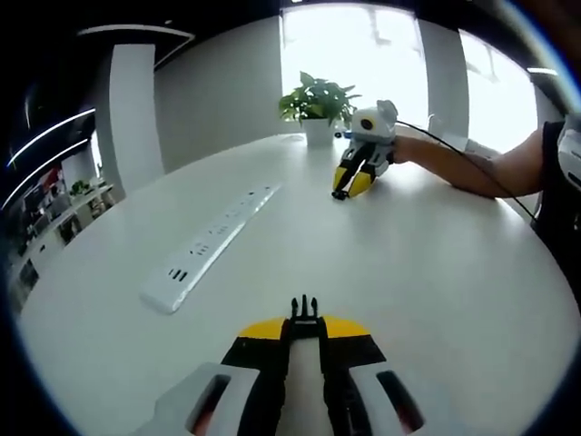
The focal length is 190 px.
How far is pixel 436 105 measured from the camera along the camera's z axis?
4.798 feet

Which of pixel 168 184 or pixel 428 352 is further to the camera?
pixel 168 184

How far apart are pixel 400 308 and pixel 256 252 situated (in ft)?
0.480

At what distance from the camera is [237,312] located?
0.133 metres

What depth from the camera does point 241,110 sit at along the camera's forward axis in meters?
2.019

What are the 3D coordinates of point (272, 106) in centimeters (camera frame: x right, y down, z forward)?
(-32.2, -147.2, 196.9)

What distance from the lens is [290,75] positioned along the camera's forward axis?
5.863 feet

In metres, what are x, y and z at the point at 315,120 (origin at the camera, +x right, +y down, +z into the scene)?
(0.071, -0.481, 0.755)

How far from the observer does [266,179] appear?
0.405 metres

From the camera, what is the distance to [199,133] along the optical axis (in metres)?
2.214

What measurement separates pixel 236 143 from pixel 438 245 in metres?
2.576

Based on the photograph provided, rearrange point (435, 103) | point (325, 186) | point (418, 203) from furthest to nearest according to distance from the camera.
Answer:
point (435, 103)
point (325, 186)
point (418, 203)

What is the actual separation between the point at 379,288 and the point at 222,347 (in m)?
0.129

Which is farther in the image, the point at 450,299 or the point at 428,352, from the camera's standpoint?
the point at 450,299

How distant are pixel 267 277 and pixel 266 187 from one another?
0.231 metres

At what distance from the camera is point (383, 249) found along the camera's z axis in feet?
0.612

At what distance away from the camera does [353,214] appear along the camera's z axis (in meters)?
0.250
